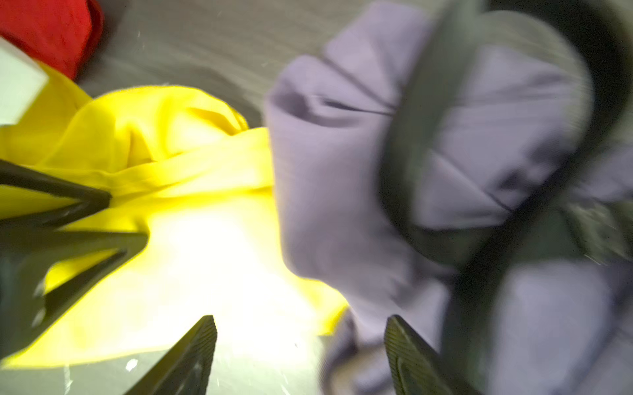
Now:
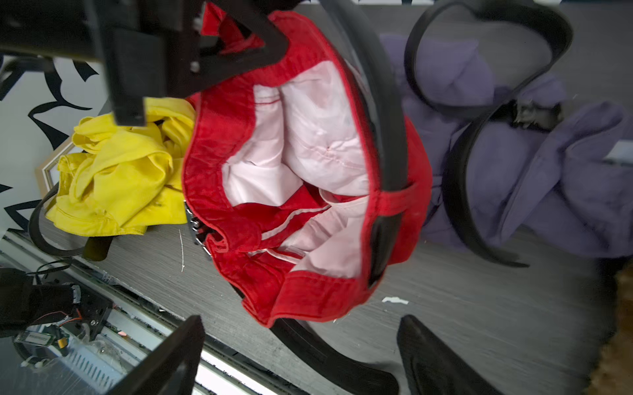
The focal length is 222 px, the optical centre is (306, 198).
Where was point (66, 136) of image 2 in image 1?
out of view
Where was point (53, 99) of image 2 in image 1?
out of view
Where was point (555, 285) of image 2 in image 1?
out of view
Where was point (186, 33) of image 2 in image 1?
moved
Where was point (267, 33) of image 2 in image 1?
moved
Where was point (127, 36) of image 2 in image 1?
moved
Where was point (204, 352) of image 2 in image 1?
moved
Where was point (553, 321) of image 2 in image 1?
out of view
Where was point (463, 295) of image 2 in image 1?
out of view
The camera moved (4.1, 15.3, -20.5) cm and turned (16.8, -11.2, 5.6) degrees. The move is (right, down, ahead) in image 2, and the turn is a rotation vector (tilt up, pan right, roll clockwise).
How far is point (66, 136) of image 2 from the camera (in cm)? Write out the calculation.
In image 1: out of view, so can't triangulate
Depth by eye: about 58.8 cm
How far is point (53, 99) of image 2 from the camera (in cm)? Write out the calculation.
In image 1: out of view, so can't triangulate
Depth by eye: about 55.1 cm
